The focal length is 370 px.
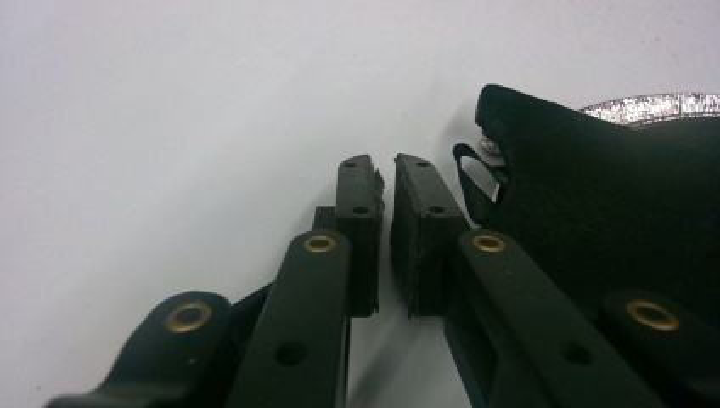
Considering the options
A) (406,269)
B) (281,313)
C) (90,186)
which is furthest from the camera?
(90,186)

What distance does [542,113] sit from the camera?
10.6 centimetres

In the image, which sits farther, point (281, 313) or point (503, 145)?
point (503, 145)

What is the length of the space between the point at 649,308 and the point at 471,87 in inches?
3.82

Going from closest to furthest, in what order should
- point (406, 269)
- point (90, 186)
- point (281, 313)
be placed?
point (281, 313) → point (406, 269) → point (90, 186)

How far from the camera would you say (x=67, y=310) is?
0.332ft

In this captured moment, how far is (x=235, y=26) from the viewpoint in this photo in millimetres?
151

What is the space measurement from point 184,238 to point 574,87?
5.66 inches

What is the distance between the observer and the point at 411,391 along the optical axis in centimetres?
9.1

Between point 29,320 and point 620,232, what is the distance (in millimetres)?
161

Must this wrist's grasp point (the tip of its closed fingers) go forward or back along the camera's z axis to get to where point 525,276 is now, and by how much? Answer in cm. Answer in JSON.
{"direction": "back", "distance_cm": 4.6}

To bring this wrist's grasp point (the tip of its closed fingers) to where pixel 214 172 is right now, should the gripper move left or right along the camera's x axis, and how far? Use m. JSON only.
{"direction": "left", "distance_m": 0.052}

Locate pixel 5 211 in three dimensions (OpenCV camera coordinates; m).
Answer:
(-0.111, 0.002, 0.115)

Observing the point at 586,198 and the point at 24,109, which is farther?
the point at 24,109

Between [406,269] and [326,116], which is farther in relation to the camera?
[326,116]

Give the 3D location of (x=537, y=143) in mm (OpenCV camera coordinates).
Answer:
(51, -17, 105)

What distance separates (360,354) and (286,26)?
0.128 meters

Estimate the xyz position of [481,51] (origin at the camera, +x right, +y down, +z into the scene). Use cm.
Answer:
(4.7, -5.9, 14.3)

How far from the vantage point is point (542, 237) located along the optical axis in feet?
0.320

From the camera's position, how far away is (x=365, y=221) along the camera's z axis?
77 mm

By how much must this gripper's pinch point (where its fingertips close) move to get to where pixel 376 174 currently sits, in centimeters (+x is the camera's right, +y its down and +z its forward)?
(0.0, -0.4, 0.0)

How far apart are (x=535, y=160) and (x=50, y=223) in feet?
0.482

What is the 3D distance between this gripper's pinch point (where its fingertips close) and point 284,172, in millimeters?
32

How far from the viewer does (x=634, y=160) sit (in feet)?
0.334

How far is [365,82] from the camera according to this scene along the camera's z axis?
136mm

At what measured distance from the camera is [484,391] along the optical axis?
0.209 feet

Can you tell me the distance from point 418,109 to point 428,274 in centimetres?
7.0
